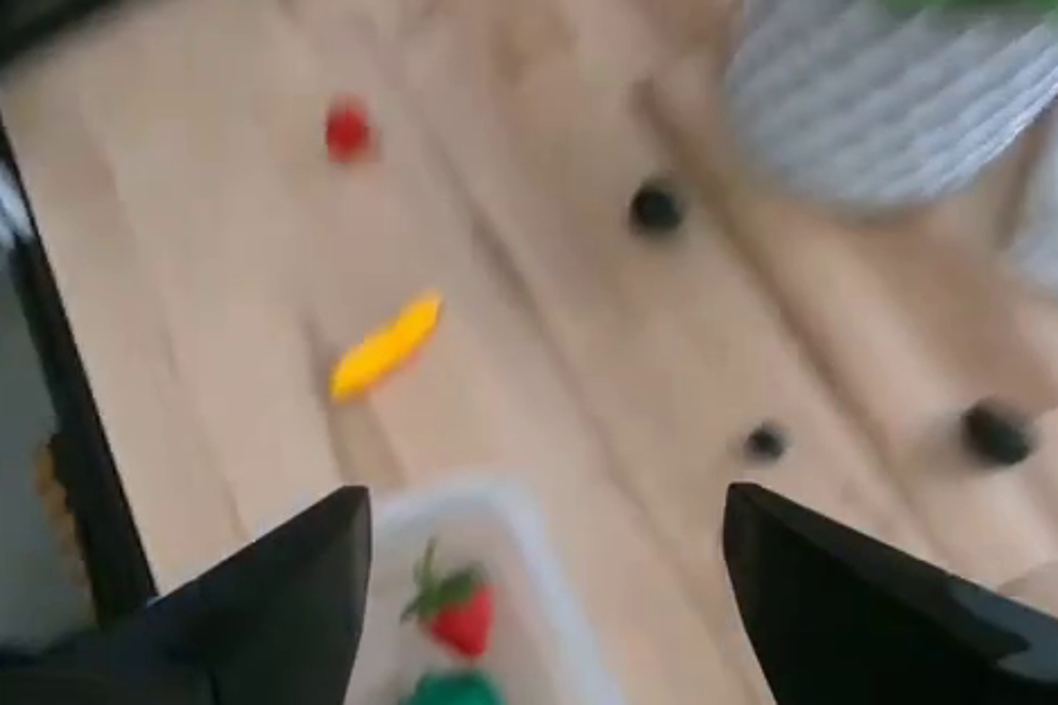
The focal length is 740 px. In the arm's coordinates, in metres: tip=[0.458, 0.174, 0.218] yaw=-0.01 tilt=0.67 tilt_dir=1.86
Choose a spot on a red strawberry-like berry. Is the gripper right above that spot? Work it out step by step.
Red strawberry-like berry: at (460, 611)
Where the gripper would land: (626, 569)
Gap right in the picture ≈ -0.065 m
Gap up in the picture ≈ -0.018 m
Picture right, in the arm's axes = (cos(yaw), sin(yaw)) = (cos(-0.01), sin(-0.01)) = (1.000, -0.010)
Picture up, in the arm's axes = (-sin(yaw), cos(yaw)) = (0.010, 1.000)
Move = gap right × picture right + gap up × picture up = -0.065 × (1.000, -0.010) + (-0.018) × (0.010, 1.000) = (-0.065, -0.017) m
Target = tip + move = (0.458, 0.174) + (-0.065, -0.017) = (0.393, 0.157) m
Distance to move = √((-0.065)² + (-0.017)²) = 0.067 m
Lined up (within 0.02 m)? 0.067 ≥ 0.02, so no
